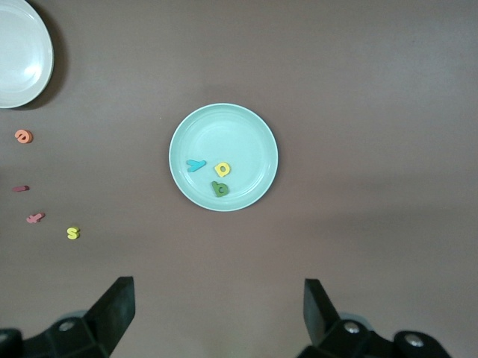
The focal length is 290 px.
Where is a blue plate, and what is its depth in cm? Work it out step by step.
Position in the image: (219, 133)
Edge pixels: (169, 157), (277, 157)
Apparent size = 277 - 169 = 108 px
Actual size: about 19.8 cm
Depth = focal length * actual size / apparent size = 290 * 19.8 / 108 = 53.2 cm
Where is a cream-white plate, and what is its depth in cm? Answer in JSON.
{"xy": [25, 41], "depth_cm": 51.7}
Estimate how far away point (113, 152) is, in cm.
55.6
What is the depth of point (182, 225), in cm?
58.1
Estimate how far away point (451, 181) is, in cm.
54.6
